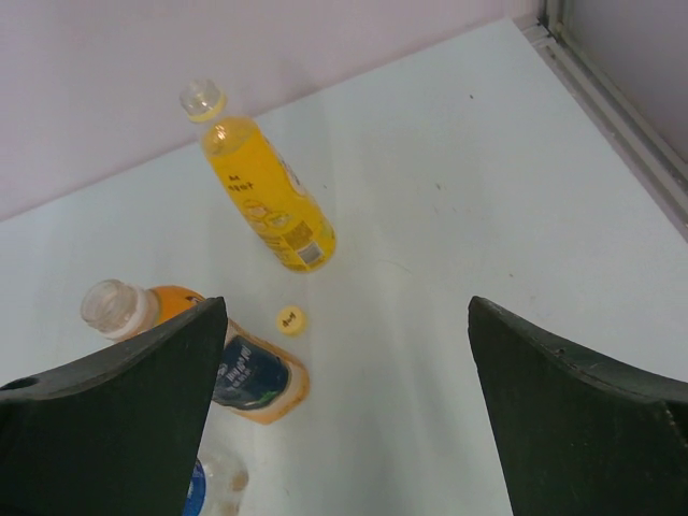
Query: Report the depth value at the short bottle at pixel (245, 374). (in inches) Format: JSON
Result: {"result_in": 11.6}
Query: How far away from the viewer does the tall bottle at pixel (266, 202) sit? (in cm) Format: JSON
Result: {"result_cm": 35.2}
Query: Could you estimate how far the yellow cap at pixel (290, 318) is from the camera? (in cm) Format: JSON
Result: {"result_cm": 41.9}
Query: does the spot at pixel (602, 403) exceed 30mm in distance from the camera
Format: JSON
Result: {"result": true}
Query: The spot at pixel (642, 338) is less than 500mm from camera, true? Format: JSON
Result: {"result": true}
